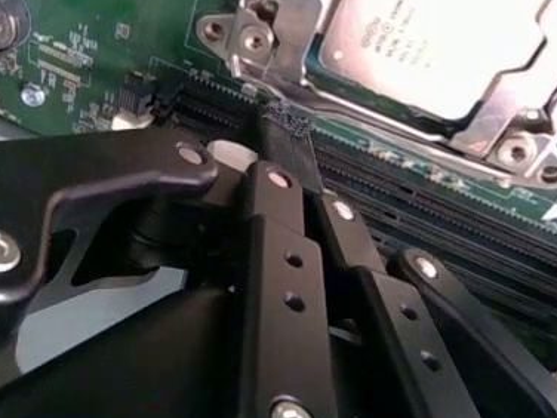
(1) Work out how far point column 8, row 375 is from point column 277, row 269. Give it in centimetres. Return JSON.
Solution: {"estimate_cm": 4}
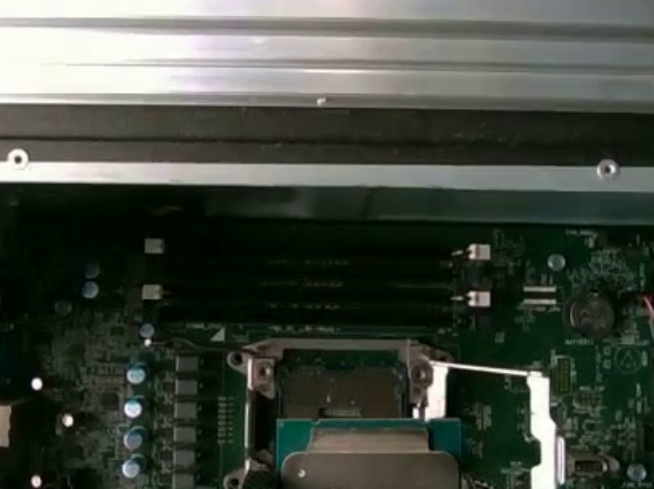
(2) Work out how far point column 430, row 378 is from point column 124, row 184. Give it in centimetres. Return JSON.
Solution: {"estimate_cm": 18}
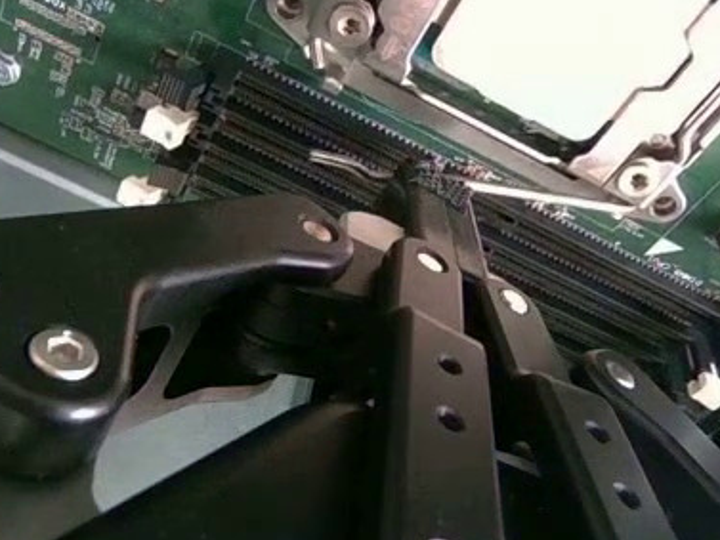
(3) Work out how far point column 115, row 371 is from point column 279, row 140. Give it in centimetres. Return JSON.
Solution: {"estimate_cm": 10}
